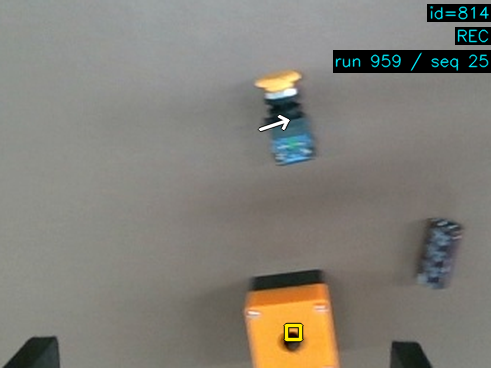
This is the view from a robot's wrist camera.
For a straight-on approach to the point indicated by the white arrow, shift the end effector 3.2 centimetres to the right and 4.7 centimetres up.
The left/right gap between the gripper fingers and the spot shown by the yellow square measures 3.8 centimetres to the right.
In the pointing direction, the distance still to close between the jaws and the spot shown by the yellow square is 34.1 centimetres.
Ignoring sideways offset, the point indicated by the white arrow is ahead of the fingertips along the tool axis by 34.5 centimetres.
